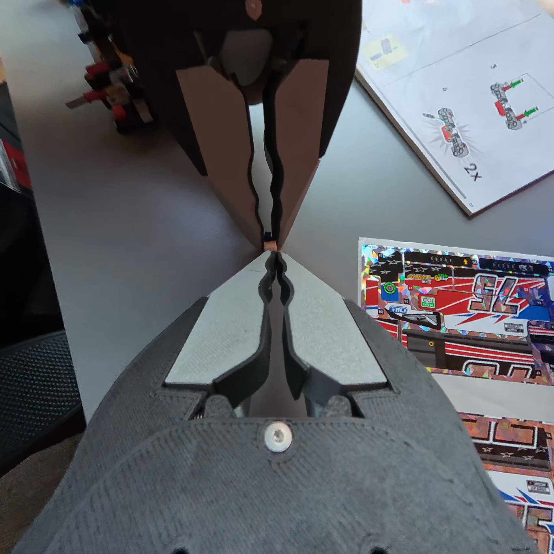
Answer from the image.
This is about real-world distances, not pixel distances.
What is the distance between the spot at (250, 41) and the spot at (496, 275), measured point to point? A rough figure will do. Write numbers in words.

Twenty-one centimetres

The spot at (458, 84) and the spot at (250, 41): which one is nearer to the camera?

The spot at (250, 41)

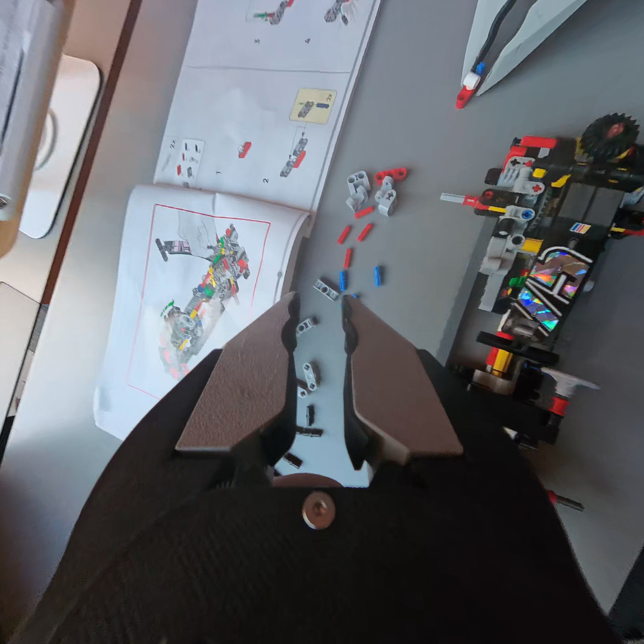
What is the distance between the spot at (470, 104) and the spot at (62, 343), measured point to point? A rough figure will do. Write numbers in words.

Forty-eight centimetres

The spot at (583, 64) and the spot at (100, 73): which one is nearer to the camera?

The spot at (583, 64)

